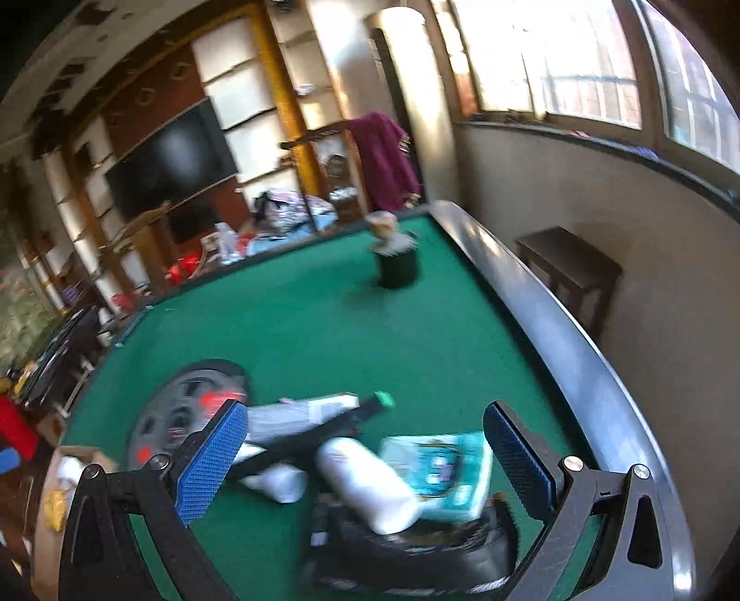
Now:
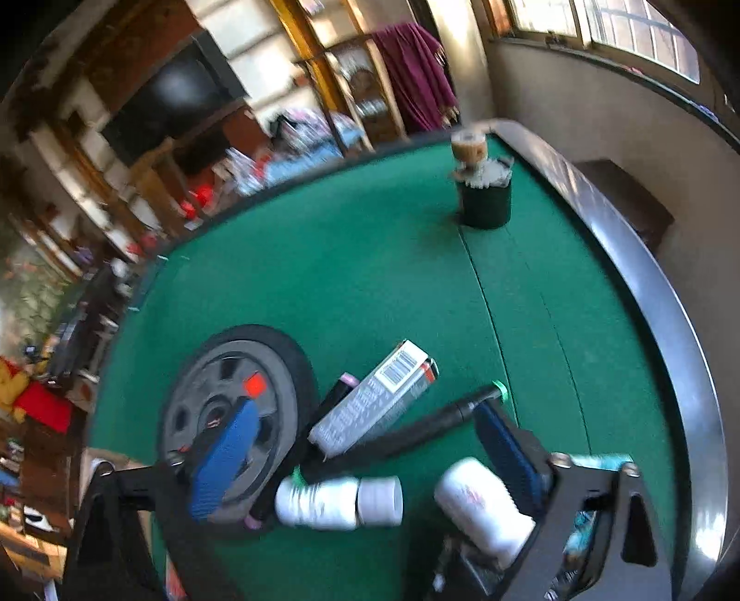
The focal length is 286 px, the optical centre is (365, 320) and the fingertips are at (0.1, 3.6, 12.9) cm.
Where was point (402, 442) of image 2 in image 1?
[310, 440]
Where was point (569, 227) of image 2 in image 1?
[472, 282]
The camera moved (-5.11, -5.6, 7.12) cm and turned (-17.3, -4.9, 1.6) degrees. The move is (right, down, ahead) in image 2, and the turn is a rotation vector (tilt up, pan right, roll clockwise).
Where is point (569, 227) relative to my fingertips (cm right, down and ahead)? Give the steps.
In image 1: (472, 282)
Lens distortion: too large to triangulate
Depth ≈ 23.0 cm
Right of the camera ≈ 21.3 cm
Down from the camera ≈ -9.7 cm
From the fingertips = (right, down, depth) − fingertips = (21.3, -9.7, 23.0) − (0.1, 3.6, 12.9) = (21.2, -13.3, 10.1) cm
Between the fingers? no
